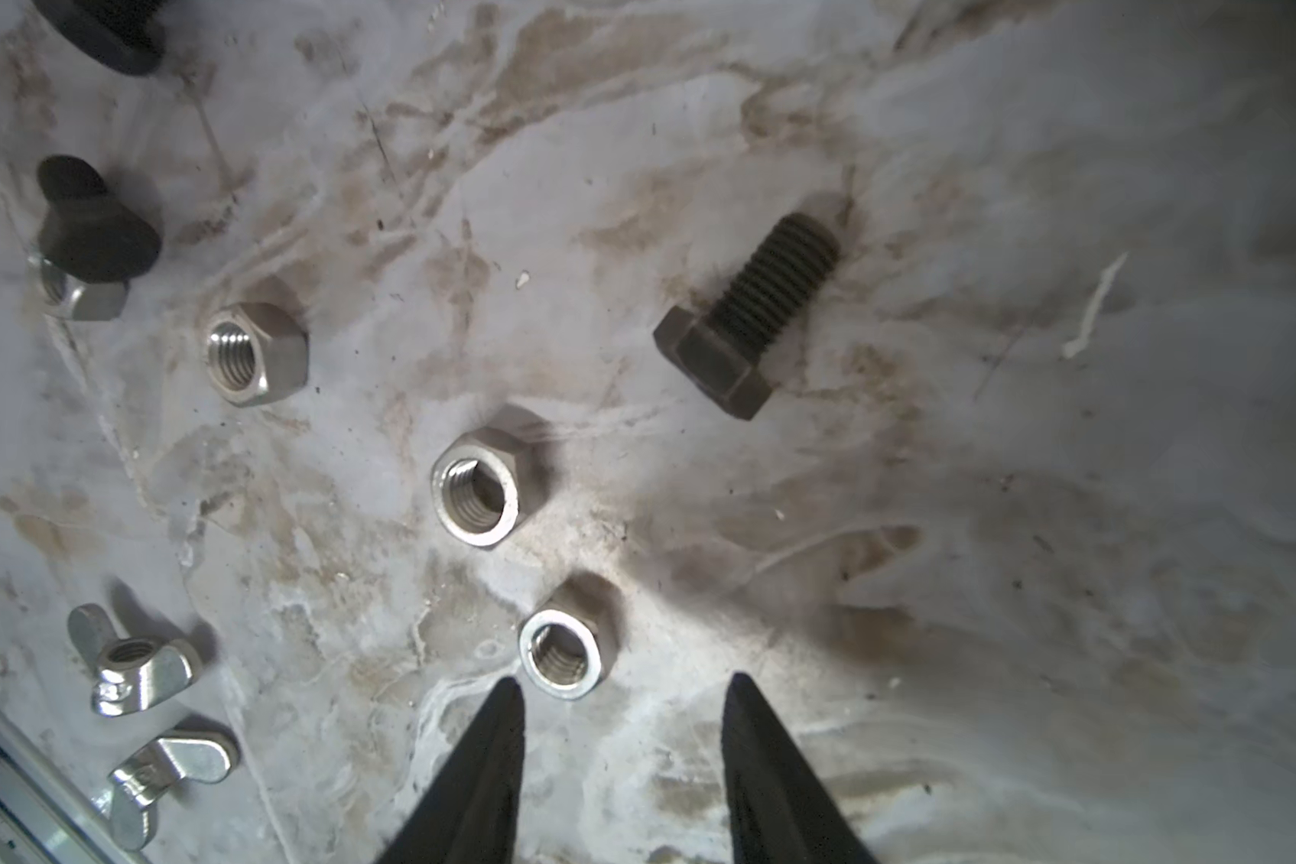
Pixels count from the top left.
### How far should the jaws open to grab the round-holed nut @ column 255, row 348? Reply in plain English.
The round-holed nut @ column 255, row 348: about 2.7 cm.

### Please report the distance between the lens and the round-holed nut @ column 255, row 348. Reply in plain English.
About 13.2 cm.

